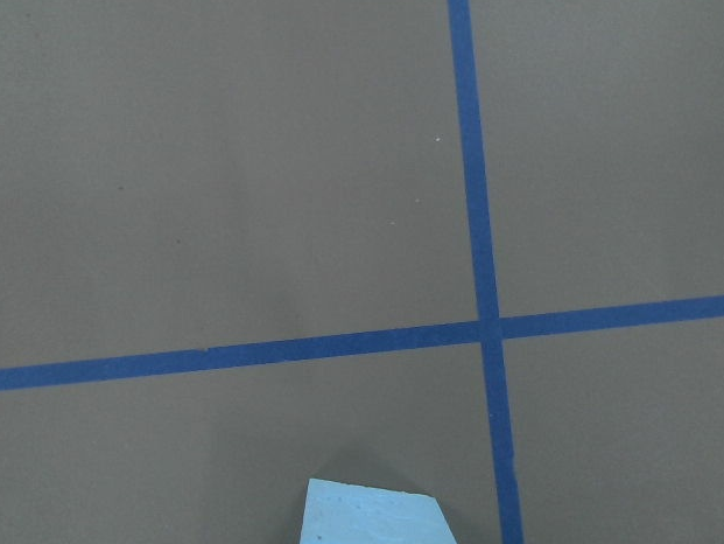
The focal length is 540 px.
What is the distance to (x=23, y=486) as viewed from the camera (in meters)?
0.25

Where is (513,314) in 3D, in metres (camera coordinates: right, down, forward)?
(0.070, 0.020, 0.252)

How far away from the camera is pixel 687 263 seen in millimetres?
254

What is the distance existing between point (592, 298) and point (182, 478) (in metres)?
0.21

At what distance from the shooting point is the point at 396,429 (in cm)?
25.0

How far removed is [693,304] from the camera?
9.98 inches

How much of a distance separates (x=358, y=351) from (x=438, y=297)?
0.04 m

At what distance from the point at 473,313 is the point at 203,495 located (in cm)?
15.0

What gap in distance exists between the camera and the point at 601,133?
254mm

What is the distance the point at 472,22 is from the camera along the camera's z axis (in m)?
0.25

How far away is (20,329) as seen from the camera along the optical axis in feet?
0.81

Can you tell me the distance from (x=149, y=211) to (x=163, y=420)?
3.79 inches

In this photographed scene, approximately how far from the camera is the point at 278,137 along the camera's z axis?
0.25 metres

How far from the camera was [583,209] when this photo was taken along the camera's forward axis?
9.98 inches

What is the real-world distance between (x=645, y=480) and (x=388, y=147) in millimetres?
196

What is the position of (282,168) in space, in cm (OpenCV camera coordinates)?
(-3.7, -4.8, 25.1)

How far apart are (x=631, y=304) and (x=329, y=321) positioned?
141 millimetres

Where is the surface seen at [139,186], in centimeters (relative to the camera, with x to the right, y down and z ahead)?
(-10.3, -4.0, 25.0)
